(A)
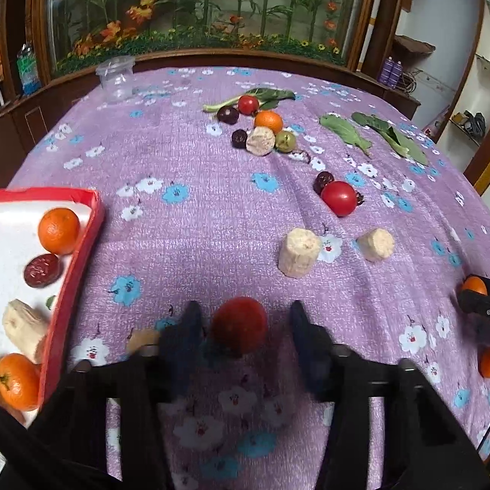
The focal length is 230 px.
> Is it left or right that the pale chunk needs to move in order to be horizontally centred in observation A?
Right
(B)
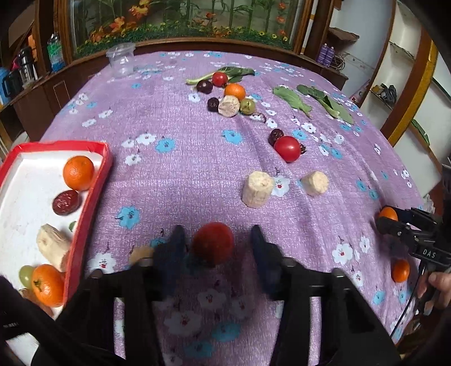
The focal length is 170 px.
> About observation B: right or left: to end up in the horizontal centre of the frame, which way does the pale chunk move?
Right
